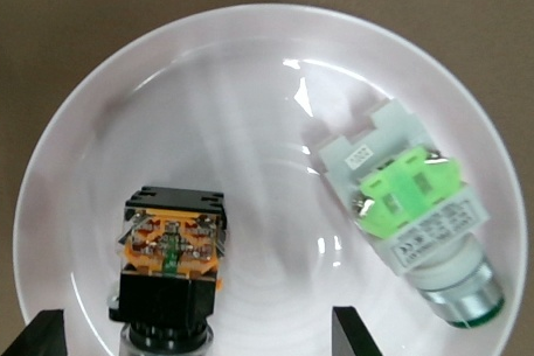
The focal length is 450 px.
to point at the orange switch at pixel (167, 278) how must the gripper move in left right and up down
9 mm left, then 19 mm up
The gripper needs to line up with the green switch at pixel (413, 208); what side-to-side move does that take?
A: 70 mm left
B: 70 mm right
B: 70 mm right
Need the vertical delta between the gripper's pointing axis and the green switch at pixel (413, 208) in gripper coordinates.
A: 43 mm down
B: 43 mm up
B: 43 mm up
